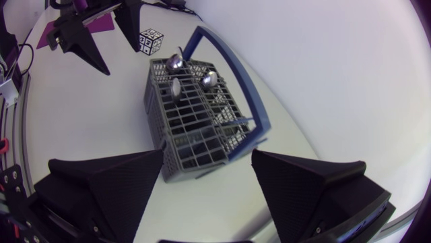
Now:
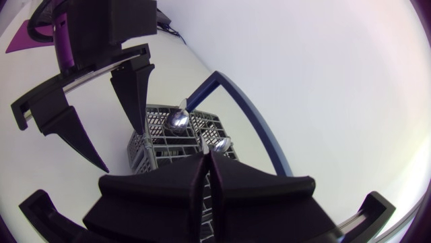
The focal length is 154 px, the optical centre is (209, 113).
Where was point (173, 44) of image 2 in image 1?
[187, 21]
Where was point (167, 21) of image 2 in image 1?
[182, 2]
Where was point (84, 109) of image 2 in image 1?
[111, 73]
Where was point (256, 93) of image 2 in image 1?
[269, 58]
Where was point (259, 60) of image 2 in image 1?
[268, 27]
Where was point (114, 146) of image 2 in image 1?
[134, 97]
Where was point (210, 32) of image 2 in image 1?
[222, 7]
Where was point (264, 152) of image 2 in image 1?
[277, 113]
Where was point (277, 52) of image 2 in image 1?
[284, 19]
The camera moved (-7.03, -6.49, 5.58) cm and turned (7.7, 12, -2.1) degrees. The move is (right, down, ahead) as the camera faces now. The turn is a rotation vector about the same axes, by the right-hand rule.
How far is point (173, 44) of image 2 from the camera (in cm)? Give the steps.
Match in image 1: (187, 21)
Lens distortion: too large to triangulate
Depth by eye ≈ 70.2 cm
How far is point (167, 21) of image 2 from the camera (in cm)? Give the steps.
Match in image 1: (182, 2)
Lens distortion: too large to triangulate
Depth by eye ≈ 78.4 cm
